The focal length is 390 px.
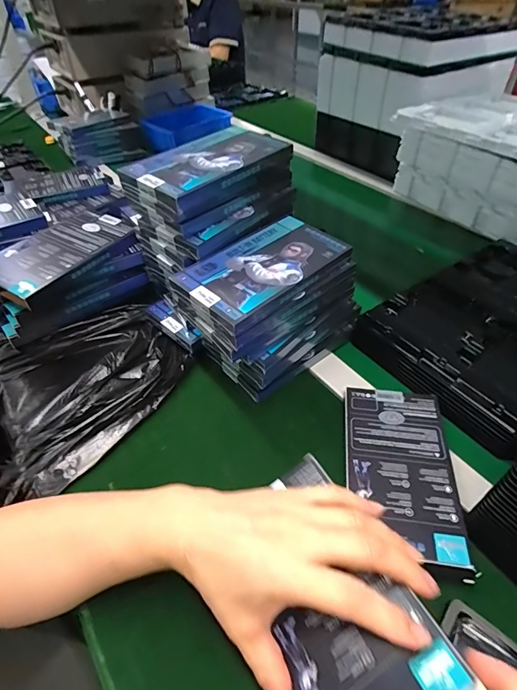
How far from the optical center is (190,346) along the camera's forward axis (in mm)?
470

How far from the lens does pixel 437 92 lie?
74.2cm

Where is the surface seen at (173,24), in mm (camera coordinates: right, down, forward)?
(-217, -818, 1007)

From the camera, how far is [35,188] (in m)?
0.676

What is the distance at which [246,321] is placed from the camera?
0.345m

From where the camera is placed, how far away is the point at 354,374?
496 millimetres

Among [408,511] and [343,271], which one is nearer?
[408,511]

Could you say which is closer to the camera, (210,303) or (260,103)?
(210,303)

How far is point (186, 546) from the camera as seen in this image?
0.817ft

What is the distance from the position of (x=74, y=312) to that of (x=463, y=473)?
45.2 centimetres

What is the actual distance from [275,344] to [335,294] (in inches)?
3.40

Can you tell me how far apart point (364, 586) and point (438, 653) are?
5.2 centimetres

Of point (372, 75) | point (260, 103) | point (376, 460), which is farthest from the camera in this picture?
point (260, 103)

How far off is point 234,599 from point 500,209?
70.4cm

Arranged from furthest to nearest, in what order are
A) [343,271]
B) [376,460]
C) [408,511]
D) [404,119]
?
[404,119] > [343,271] > [376,460] > [408,511]

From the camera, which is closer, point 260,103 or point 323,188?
point 323,188

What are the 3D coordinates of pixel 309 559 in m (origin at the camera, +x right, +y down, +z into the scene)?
(0.030, 0.126, 0.232)

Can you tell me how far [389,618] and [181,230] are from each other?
35.3 centimetres

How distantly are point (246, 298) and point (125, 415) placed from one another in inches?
7.28

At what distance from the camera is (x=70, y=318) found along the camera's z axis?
0.476 m

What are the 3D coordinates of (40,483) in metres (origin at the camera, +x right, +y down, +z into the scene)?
(-0.205, 0.130, 0.370)

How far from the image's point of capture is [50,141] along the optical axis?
1.009 m

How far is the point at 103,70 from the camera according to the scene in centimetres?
108.3
